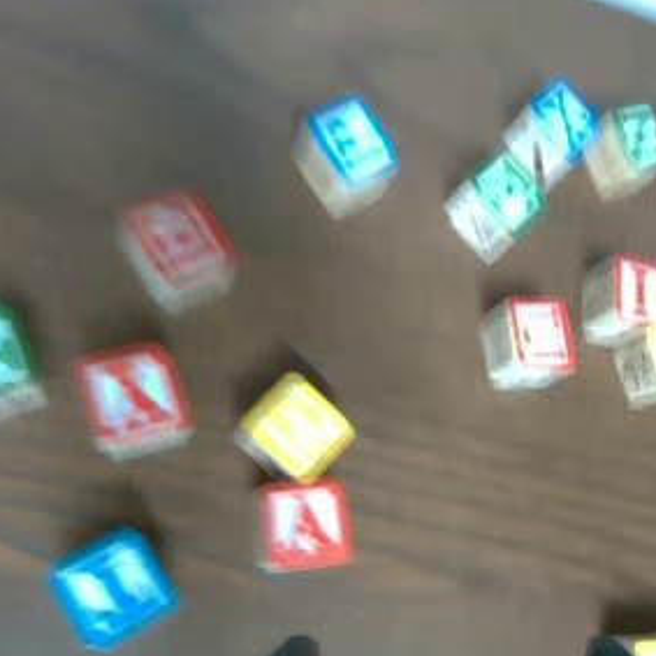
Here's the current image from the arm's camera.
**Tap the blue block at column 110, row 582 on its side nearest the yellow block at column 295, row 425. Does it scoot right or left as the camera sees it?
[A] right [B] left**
[B]

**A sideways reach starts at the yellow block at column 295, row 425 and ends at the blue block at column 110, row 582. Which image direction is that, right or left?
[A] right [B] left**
[B]

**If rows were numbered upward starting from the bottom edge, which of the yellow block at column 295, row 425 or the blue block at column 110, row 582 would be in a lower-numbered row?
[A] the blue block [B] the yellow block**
[A]

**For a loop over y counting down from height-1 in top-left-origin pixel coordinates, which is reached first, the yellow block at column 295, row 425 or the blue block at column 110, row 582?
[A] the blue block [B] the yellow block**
[A]

